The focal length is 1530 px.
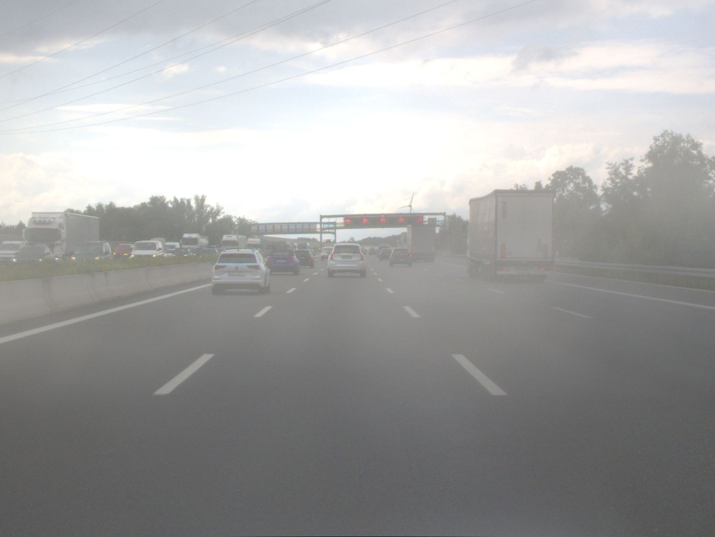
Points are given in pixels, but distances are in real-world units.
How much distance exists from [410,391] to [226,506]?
734cm

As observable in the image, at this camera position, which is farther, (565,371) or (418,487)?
(565,371)

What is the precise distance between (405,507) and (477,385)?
323 inches

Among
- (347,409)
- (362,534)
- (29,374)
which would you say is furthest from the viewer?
(29,374)

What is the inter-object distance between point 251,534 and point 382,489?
168cm

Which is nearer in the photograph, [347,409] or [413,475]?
[413,475]

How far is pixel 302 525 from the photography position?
849 cm

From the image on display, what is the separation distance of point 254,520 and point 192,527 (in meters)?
0.34

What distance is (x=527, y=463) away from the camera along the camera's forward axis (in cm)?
1087

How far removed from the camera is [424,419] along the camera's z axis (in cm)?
1371

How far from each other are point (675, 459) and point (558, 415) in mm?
3098

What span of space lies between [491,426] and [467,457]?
2100mm

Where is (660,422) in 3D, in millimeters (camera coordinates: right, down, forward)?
(2686, 1354, 13576)

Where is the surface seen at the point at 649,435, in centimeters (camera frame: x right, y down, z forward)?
(242, 137, 1269)

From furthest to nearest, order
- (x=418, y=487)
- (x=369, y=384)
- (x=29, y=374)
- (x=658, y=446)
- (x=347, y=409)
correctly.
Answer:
1. (x=29, y=374)
2. (x=369, y=384)
3. (x=347, y=409)
4. (x=658, y=446)
5. (x=418, y=487)

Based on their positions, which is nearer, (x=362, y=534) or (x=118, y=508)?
(x=362, y=534)

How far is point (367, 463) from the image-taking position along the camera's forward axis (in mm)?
10742

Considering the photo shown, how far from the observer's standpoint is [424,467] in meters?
10.7

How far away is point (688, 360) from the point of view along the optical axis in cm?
2096

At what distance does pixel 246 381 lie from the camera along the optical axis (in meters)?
17.5

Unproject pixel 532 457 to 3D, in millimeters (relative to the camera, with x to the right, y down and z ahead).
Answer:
(1259, 1355, 11064)

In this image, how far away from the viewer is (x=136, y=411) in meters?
14.2

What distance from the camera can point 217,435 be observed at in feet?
40.8
